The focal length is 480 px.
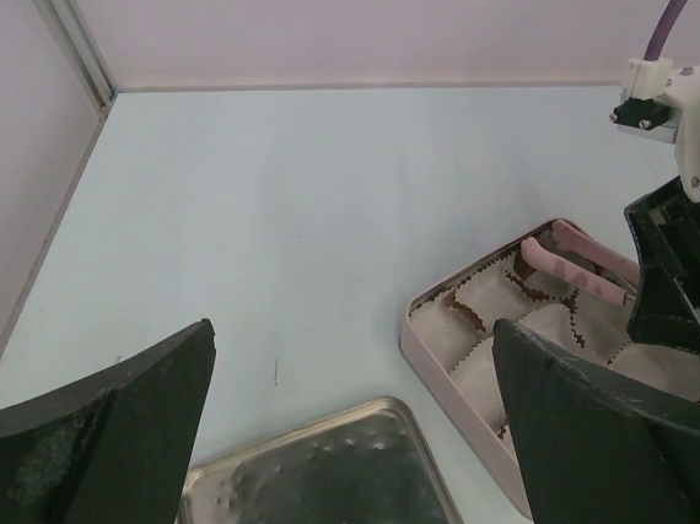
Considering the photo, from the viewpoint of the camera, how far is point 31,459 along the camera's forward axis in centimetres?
6.7

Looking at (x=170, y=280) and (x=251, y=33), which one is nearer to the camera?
(x=170, y=280)

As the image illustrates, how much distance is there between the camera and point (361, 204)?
0.50 meters

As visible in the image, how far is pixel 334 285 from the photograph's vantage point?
0.45 meters

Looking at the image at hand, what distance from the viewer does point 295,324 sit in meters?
0.42

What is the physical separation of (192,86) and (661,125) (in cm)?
55.6

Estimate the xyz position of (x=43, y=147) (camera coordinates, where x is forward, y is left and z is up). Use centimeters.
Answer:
(53.4, 33.8, 12.6)

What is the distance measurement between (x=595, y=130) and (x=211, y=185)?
44.8 centimetres

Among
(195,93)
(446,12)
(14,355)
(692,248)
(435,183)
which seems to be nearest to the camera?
(692,248)

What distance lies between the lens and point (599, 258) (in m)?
0.40

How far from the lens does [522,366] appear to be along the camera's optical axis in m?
0.12

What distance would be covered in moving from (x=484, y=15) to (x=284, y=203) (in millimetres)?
323

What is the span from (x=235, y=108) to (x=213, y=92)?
47mm

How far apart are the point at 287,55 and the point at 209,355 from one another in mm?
541

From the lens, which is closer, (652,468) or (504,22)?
(652,468)

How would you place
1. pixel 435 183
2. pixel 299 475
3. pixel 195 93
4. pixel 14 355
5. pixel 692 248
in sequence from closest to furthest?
pixel 692 248 → pixel 299 475 → pixel 14 355 → pixel 435 183 → pixel 195 93

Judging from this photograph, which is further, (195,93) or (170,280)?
(195,93)

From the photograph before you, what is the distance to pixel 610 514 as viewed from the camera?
0.257 ft

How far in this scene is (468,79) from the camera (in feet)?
2.05

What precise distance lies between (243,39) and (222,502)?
20.00 inches

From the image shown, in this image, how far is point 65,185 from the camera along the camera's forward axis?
0.56 metres

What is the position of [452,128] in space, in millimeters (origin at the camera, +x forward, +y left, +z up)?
(571, -122, 158)

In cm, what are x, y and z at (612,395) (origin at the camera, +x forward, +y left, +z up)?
(8.4, -4.7, -2.4)
